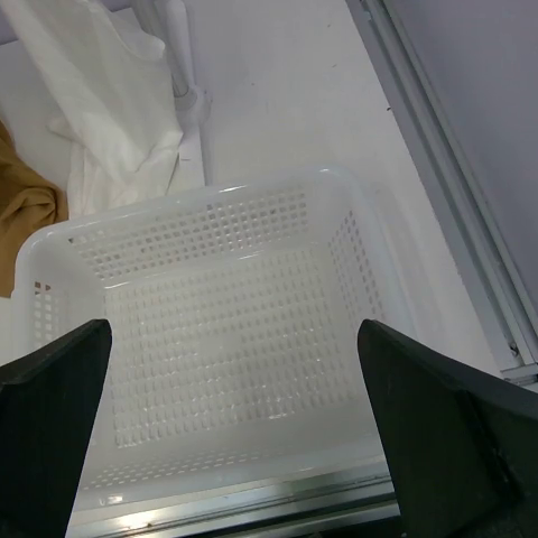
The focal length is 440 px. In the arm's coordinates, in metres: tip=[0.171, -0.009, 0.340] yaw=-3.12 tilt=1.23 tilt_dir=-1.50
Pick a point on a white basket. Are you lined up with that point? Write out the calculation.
White basket: at (234, 291)
Spot straight below the gripper: (284, 403)
Error right in the image ≈ -0.051 m
Error up in the image ≈ 0.122 m
Image right, in the arm's axes = (cos(yaw), sin(yaw)) = (cos(-3.12), sin(-3.12)) = (-1.000, -0.022)
Image up, in the arm's axes = (-sin(yaw), cos(yaw)) = (0.022, -1.000)
Move = error right · image right + error up · image up = -0.051 · (-1.000, -0.022) + 0.122 · (0.022, -1.000) = (0.054, -0.121) m
Goal = tip + move = (0.171, -0.009) + (0.054, -0.121) = (0.225, -0.130) m
Distance to move = √(0.054² + (-0.121)²) = 0.133 m
Lined up (within 0.02 m)? 0.133 ≥ 0.02, so no
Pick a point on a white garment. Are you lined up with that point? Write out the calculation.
White garment: at (104, 70)
Spot straight below the gripper: (284, 403)
Error right in the image ≈ -0.154 m
Error up in the image ≈ 0.305 m
Image right, in the arm's axes = (cos(yaw), sin(yaw)) = (cos(-3.12), sin(-3.12)) = (-1.000, -0.022)
Image up, in the arm's axes = (-sin(yaw), cos(yaw)) = (0.022, -1.000)
Move = error right · image right + error up · image up = -0.154 · (-1.000, -0.022) + 0.305 · (0.022, -1.000) = (0.161, -0.302) m
Goal = tip + move = (0.171, -0.009) + (0.161, -0.302) = (0.332, -0.311) m
Distance to move = √(0.161² + (-0.302)²) = 0.342 m
Lined up (within 0.02 m)? 0.342 ≥ 0.02, so no
